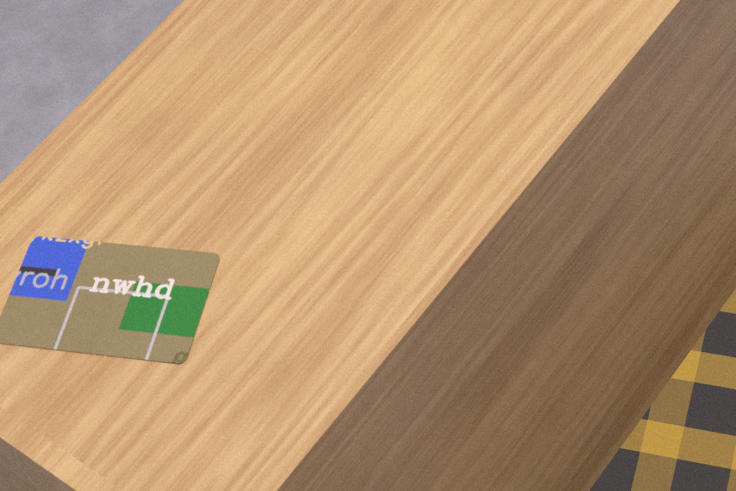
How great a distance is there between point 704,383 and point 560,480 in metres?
0.129

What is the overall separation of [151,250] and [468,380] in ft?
0.488

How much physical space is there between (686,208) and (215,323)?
0.299m

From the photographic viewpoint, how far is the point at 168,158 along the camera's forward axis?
712 millimetres

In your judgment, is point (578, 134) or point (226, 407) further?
point (578, 134)

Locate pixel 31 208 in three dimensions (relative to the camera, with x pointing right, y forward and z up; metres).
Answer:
(-0.147, 0.708, 0.016)

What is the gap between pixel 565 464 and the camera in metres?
0.866

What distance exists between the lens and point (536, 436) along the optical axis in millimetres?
811

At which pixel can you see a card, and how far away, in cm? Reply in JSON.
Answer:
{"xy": [108, 299], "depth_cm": 67.1}

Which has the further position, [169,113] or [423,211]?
[169,113]

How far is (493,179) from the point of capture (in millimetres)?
676

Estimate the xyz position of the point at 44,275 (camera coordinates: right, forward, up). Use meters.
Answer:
(-0.136, 0.684, -0.012)

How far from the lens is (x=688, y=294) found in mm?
912

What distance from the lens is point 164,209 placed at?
696 mm

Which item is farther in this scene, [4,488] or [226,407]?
[4,488]

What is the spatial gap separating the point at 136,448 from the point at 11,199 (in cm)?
14.7

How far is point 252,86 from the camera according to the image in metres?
0.729

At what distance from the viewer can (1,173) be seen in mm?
2091
